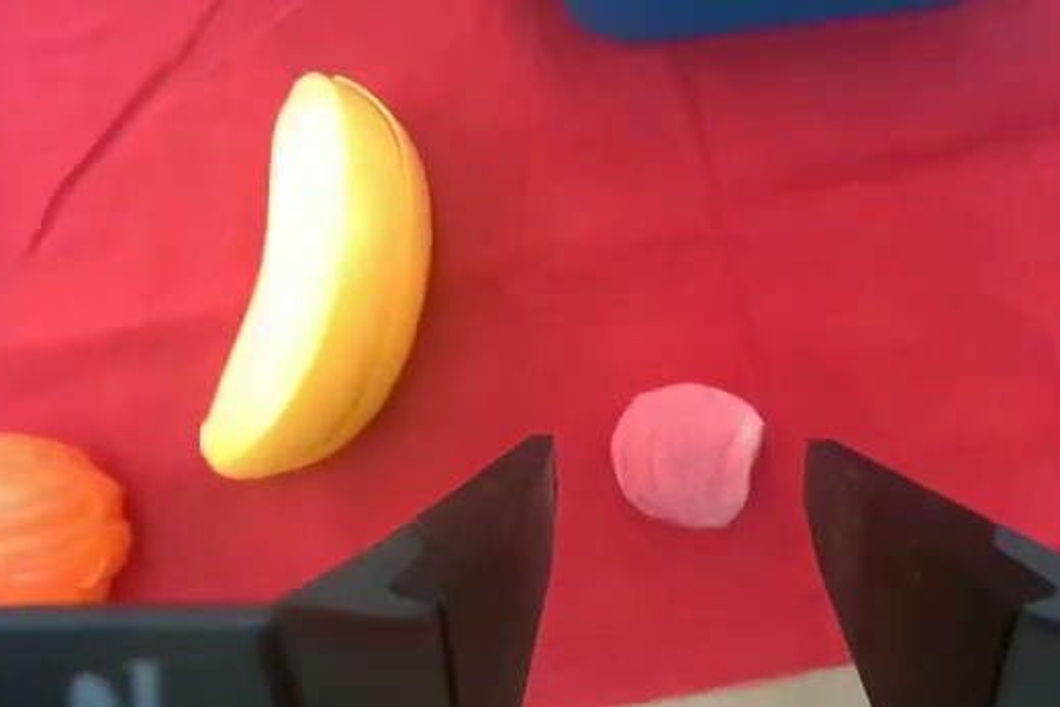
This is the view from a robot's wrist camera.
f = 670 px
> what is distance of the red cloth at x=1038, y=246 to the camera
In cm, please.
It's about 15.3 centimeters away.
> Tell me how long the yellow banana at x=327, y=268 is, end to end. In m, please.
Maybe 0.084 meters.
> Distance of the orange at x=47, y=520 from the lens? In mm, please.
137 millimeters or so.
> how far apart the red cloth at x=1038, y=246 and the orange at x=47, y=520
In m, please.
My estimate is 0.225 meters.
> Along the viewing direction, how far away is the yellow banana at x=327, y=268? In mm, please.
Somewhere near 133 millimeters.
